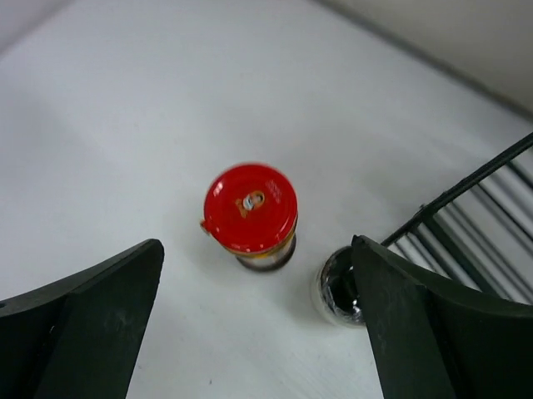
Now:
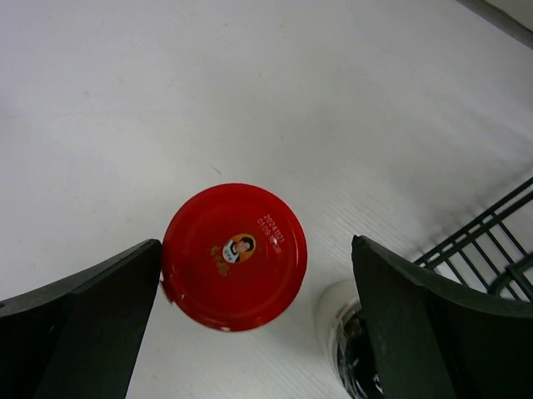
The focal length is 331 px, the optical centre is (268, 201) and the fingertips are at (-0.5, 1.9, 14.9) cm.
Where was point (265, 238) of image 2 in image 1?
[270, 193]
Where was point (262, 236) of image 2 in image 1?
[269, 192]
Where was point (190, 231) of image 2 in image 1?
[222, 191]
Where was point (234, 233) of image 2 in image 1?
[250, 191]
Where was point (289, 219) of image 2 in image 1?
[286, 184]
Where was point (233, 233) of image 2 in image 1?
[250, 190]
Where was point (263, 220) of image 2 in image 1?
[269, 183]
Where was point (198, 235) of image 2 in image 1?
[227, 193]
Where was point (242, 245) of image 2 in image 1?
[256, 198]
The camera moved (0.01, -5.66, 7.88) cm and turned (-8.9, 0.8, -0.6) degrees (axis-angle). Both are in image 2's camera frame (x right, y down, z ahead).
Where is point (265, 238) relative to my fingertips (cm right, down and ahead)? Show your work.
In image 1: (270, 193)
Lens distortion: small
With the camera's turn undone = (270, 193) rotated by (8.9, -0.8, 0.6) degrees = (266, 141)
Disparity in y = 141 - 238 = -97 px
Pixels from centre = 141 - 201 = -60 px
Depth = (focal length * move down - pixels from centre * move ahead) / disparity = (331 * (-5.66) - (-60) * 7.88) / (-97) = (-1873.46 - (-472.8)) / (-97) = -1400.66 / (-97) = 14.4 cm
Right of the camera = (x - centre x) * depth / focal length = (265 - 268) * 14.4 / 331 = -0.1 cm
Down from the camera = (y - centre y) * depth / focal length = (238 - 201) * 14.4 / 331 = 1.6 cm
From the fingertips = (right, down, depth) - fingertips = (-0.1, 1.6, 14.4) - (-0.5, 1.9, 14.9) = (0.4, -0.3, -0.5) cm
Between the fingers? yes
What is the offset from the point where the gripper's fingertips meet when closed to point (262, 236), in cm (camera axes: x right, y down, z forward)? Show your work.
In image 1: (269, 192)
Lens distortion: small
With the camera's turn undone = (269, 192) rotated by (8.9, -0.8, 0.6) degrees = (265, 140)
Disparity in y = 140 - 236 = -96 px
Pixels from centre = 140 - 201 = -61 px
Depth = (focal length * move down - pixels from centre * move ahead) / disparity = (331 * (-5.66) - (-61) * 7.88) / (-96) = (-1873.46 - (-480.68)) / (-96) = -1392.78 / (-96) = 14.5 cm
Right of the camera = (x - centre x) * depth / focal length = (262 - 268) * 14.5 / 331 = -0.3 cm
Down from the camera = (y - centre y) * depth / focal length = (236 - 201) * 14.5 / 331 = 1.5 cm
From the fingertips = (right, down, depth) - fingertips = (-0.3, 1.5, 14.5) - (-0.5, 1.9, 14.9) = (0.2, -0.4, -0.4) cm
Between the fingers? yes
